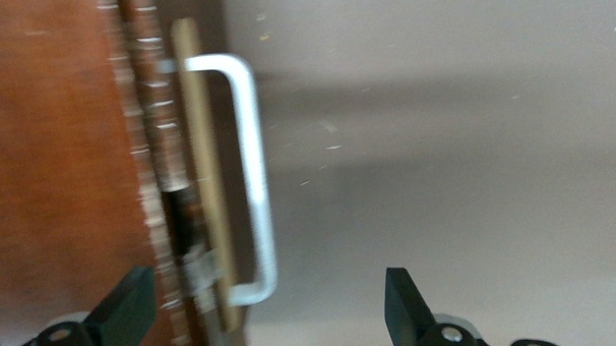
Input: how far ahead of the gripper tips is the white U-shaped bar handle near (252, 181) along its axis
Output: 7.5 centimeters
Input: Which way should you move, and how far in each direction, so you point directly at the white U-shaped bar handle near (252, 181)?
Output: 1.5 centimeters left, 2.8 centimeters up
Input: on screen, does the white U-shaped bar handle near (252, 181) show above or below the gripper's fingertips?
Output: above
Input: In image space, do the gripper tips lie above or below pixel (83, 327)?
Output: above
